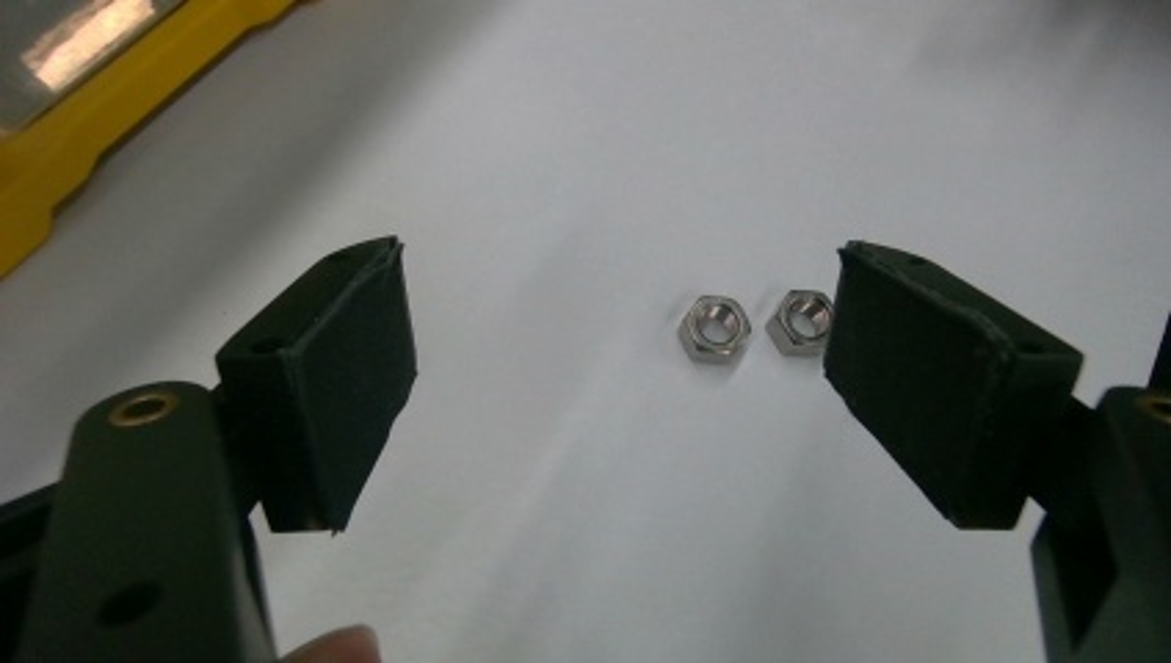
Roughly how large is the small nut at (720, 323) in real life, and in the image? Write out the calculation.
Physical size ≈ 2.4 cm
Opposite edges: (689, 355), (738, 306)
Size in pixels = √((738 - 689)² + (355 - 306)²) = 69 px
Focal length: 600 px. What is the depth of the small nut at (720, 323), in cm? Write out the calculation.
Distance from the camera = focal length · physical size / size in pixels = 600 · 2.4 / 69 = 20.9 cm
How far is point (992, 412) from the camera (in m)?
0.075
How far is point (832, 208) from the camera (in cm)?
23.3
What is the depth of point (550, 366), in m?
0.206
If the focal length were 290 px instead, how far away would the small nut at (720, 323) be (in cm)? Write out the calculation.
Distance from the camera = focal length · physical size / size in pixels = 290 · 2.4 / 69 = 10.1 cm
